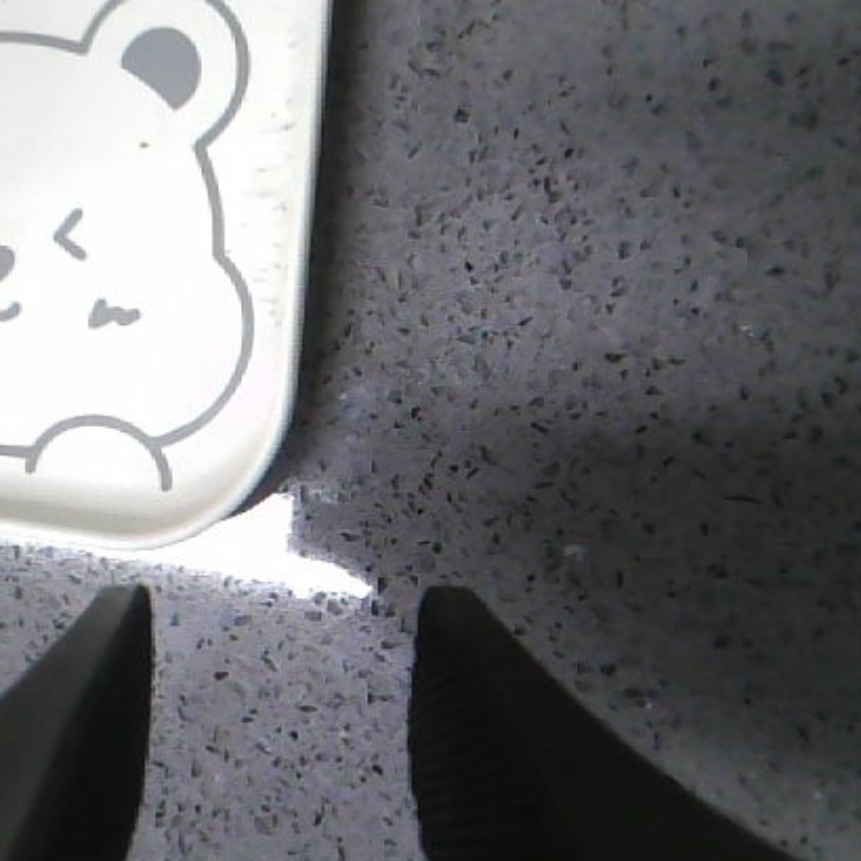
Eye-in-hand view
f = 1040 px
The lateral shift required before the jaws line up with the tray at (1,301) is 6 centimeters to the left.
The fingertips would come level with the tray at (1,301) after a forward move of 11 centimeters.
